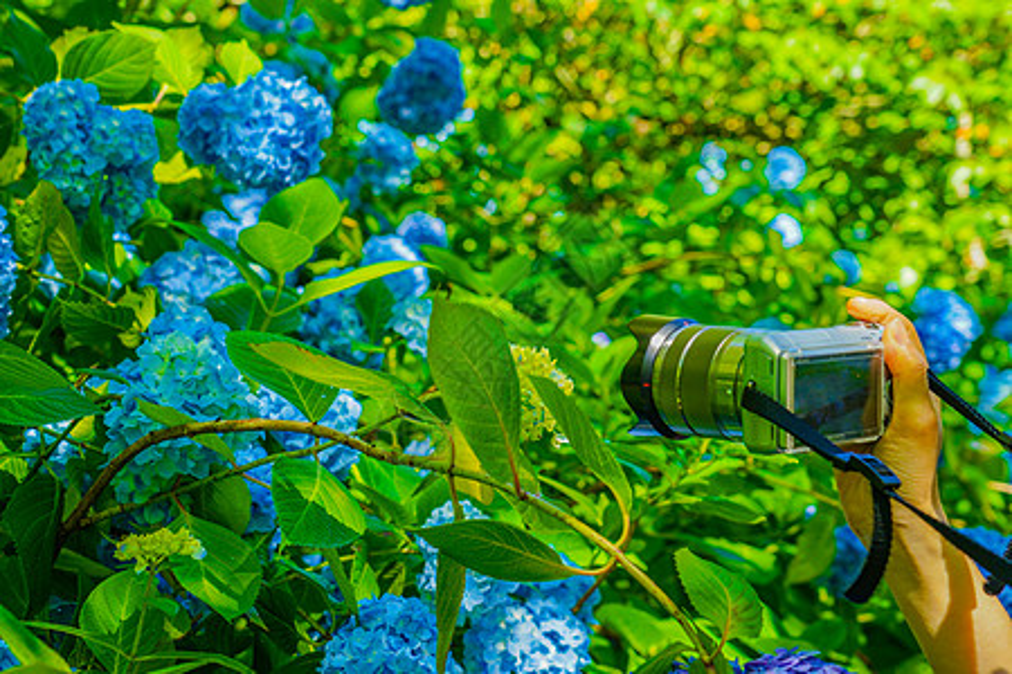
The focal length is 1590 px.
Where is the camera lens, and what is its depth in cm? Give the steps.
Pixel: (684, 378)
Edge pixels: (642, 317), (734, 439)
Size in pixels = √((734 - 642)² + (439 - 317)²) = 153 px
Physical size ≈ 7.4 cm
Depth = focal length × physical size / size in pixels = 1590 × 7.4 / 153 = 76.9 cm
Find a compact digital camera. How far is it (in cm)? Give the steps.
Pixel: (765, 360)
Edge pixels: (624, 376), (884, 385)
Size in pixels = √((884 - 624)² + (385 - 376)²) = 260 px
Physical size ≈ 12.4 cm
Depth = focal length × physical size / size in pixels = 1590 × 12.4 / 260 = 75.8 cm
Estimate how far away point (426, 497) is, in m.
0.803
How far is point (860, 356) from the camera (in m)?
0.759
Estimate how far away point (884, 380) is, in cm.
78.9
